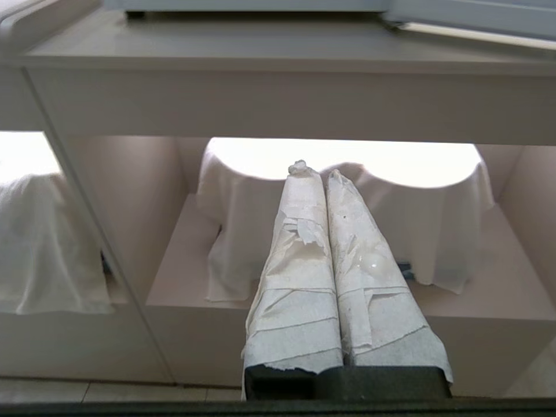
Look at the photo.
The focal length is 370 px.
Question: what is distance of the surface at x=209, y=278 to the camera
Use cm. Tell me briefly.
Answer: Its depth is about 80.6 cm.

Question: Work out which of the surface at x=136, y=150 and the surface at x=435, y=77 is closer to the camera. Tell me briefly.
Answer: the surface at x=435, y=77

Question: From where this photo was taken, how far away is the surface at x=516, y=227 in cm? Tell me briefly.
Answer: Around 87.1 cm.

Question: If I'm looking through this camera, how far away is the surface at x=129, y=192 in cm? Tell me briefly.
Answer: Approximately 68.4 cm.

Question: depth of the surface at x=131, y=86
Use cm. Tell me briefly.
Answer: Roughly 44.1 cm.

